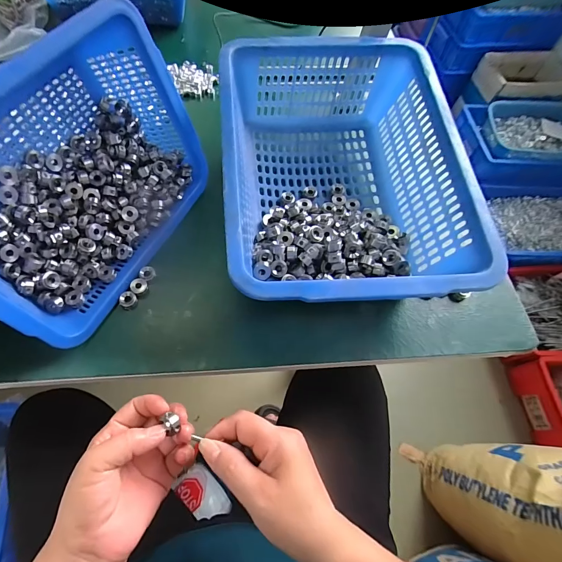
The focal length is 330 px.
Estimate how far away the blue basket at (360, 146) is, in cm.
42.2
